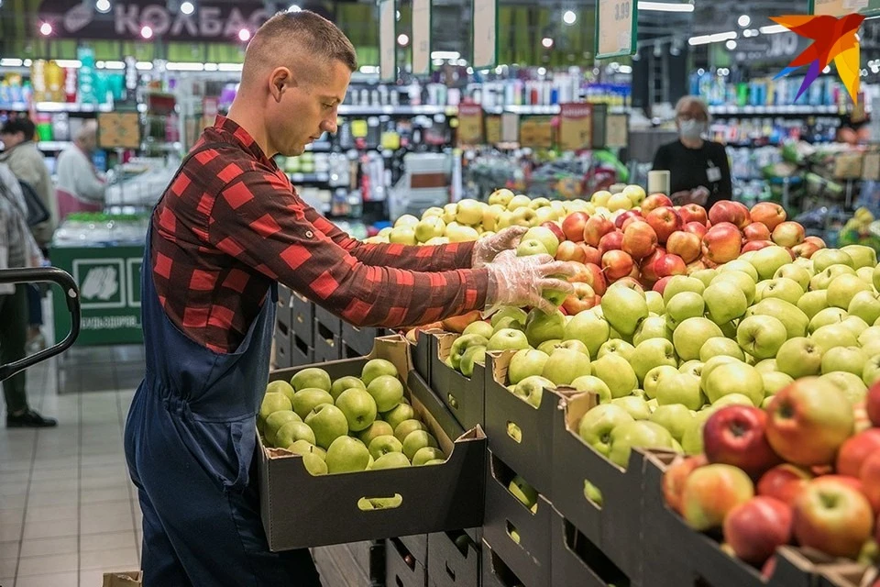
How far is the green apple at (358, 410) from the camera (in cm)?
260.2
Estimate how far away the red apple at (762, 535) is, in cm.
126.1
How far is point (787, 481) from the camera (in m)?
1.34
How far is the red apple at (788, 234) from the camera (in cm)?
308.2
